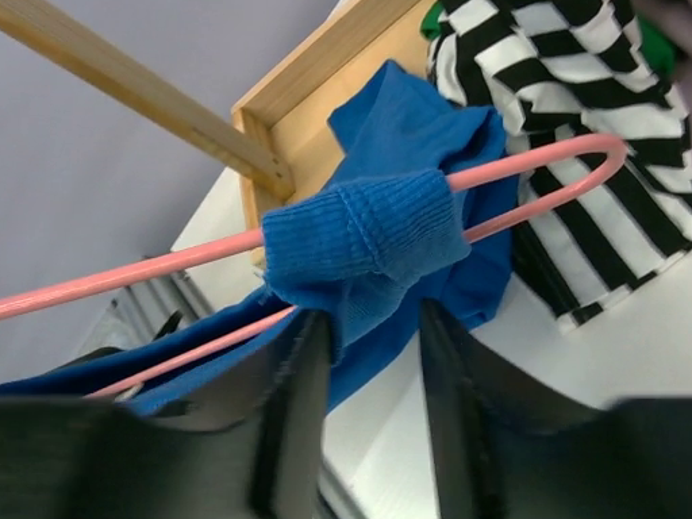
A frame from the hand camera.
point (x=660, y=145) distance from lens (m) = 0.278
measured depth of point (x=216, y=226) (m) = 0.651
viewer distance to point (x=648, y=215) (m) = 0.320
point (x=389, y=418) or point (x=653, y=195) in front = point (x=653, y=195)
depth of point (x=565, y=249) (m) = 0.353
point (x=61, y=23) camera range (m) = 0.395
